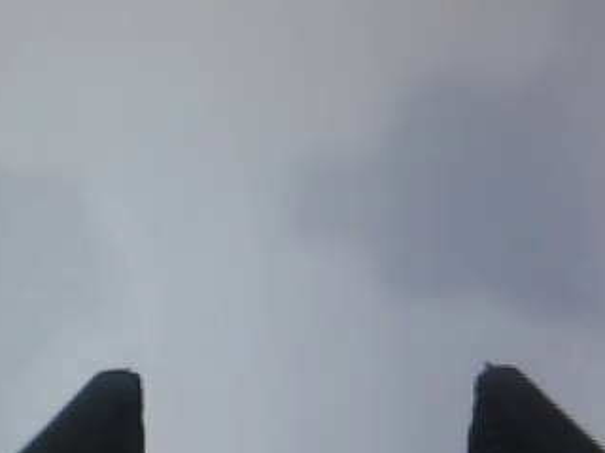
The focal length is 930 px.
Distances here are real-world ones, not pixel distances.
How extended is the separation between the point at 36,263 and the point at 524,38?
16.4 centimetres

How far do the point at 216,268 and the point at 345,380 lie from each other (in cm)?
5.0

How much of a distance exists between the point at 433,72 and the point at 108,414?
206 mm

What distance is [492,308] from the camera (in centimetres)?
27.8

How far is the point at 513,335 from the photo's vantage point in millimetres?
277

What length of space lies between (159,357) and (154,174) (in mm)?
55

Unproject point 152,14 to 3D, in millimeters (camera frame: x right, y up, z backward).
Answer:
(-47, 66, -286)

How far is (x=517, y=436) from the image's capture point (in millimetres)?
100

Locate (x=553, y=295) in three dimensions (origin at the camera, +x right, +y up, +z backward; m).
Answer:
(0.075, -0.020, -0.280)

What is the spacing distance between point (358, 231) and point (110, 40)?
0.316ft

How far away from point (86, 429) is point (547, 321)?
0.20 meters

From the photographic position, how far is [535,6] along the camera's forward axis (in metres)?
0.29

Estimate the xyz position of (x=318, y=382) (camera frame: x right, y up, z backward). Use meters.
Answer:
(0.005, -0.045, -0.273)

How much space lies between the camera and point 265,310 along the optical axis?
27.5cm

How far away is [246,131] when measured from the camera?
0.28 m

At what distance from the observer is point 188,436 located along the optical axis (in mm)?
270

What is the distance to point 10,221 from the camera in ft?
0.90

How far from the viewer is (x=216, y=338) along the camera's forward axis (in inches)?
10.77
